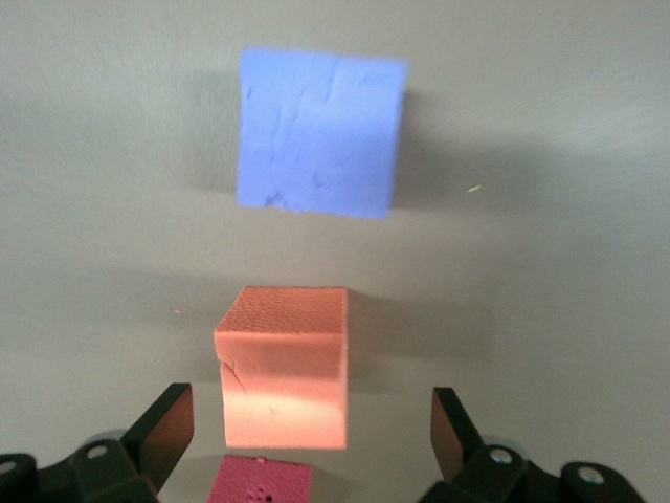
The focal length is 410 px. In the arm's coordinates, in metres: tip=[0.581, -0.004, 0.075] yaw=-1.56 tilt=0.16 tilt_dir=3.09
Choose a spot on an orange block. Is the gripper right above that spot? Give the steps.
Orange block: pixel (280, 341)
Going straight down, the gripper lands at: (316, 380)
Error right in the picture: about -0.016 m
Error up in the picture: about 0.019 m
Picture right, in the arm's axes = (cos(yaw), sin(yaw)) = (cos(-1.56), sin(-1.56)) = (0.011, -1.000)
Picture up, in the arm's axes = (-sin(yaw), cos(yaw)) = (1.000, 0.011)
Move = error right * picture right + error up * picture up = -0.016 * (0.011, -1.000) + 0.019 * (1.000, 0.011) = (0.019, 0.016) m
New position = tip + move = (0.581, -0.004) + (0.019, 0.016) = (0.600, 0.012) m
Length of the move = sqrt(0.019^2 + 0.016^2) = 0.025 m
Lined up (within 0.02 m)? 0.025 >= 0.02, so no
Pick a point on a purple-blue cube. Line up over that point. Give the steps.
Purple-blue cube: pixel (321, 114)
Going straight down, the gripper lands at: (316, 380)
Error right in the picture: about 0.006 m
Error up in the picture: about 0.115 m
Picture right, in the arm's axes = (cos(yaw), sin(yaw)) = (cos(-1.56), sin(-1.56)) = (0.011, -1.000)
Picture up, in the arm's axes = (-sin(yaw), cos(yaw)) = (1.000, 0.011)
Move = error right * picture right + error up * picture up = 0.006 * (0.011, -1.000) + 0.115 * (1.000, 0.011) = (0.115, -0.005) m
New position = tip + move = (0.581, -0.004) + (0.115, -0.005) = (0.696, -0.009) m
Length of the move = sqrt(0.115^2 + (-0.005)^2) = 0.115 m
Already lined up (within 0.02 m)? 0.115 >= 0.02, so no
